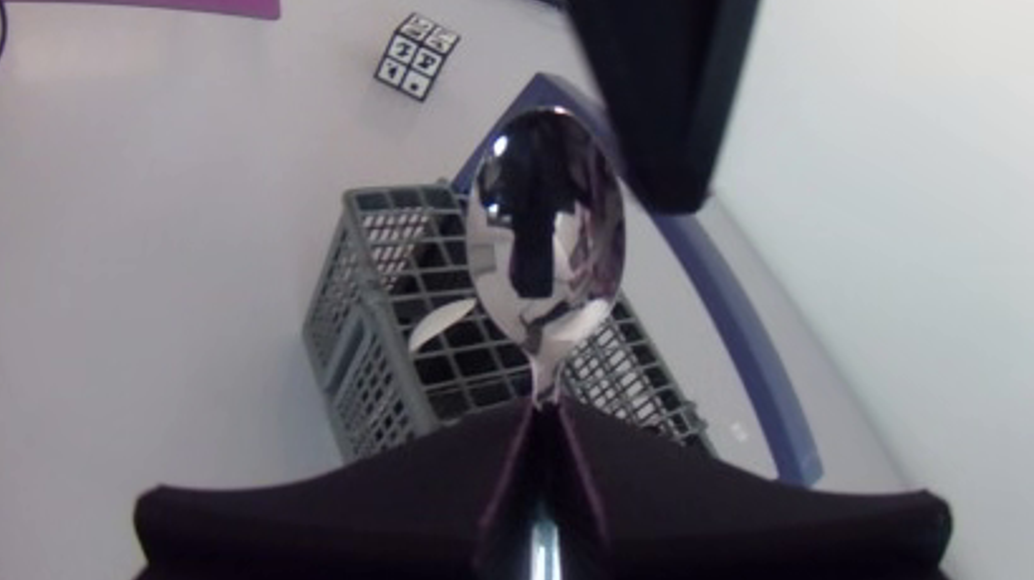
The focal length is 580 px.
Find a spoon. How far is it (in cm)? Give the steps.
Pixel: (543, 225)
Opposite edges: (470, 258), (621, 258)
Apparent size = 621 - 470 = 151 px
Physical size ~ 2.6 cm
Distance = focal length * physical size / apparent size = 580 * 2.6 / 151 = 10.0 cm
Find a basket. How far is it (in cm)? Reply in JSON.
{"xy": [392, 215], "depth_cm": 27.9}
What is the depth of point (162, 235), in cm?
31.7
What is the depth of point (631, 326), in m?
0.32
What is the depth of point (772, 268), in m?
0.75
